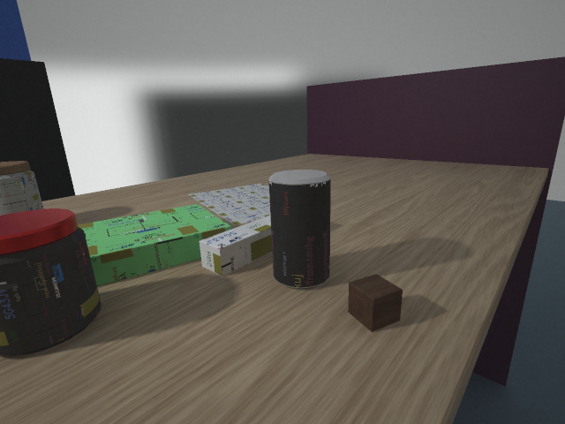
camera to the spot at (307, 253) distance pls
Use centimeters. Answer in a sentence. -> Measured from the camera, the spot at (307, 253) is 32.4 centimeters away.
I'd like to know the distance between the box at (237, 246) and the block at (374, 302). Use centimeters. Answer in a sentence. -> The vector from the box at (237, 246) to the block at (374, 302) has a length of 18.4 centimeters.
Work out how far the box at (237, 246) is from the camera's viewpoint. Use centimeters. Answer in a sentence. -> Judging by eye, the box at (237, 246) is 38.4 centimeters from the camera.
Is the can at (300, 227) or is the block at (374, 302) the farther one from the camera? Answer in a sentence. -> Comparing the block at (374, 302) and the can at (300, 227), the more distant object is the can.
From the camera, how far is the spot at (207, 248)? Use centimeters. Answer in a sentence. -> The z-distance from the camera to the spot at (207, 248) is 38.0 centimeters.
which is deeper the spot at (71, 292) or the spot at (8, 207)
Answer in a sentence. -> Between the spot at (71, 292) and the spot at (8, 207), the more distant from the lens is the spot at (8, 207).
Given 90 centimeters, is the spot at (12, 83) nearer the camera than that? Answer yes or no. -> no
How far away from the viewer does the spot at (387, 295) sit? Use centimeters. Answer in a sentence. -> Measured from the camera, the spot at (387, 295) is 26.7 centimeters away.
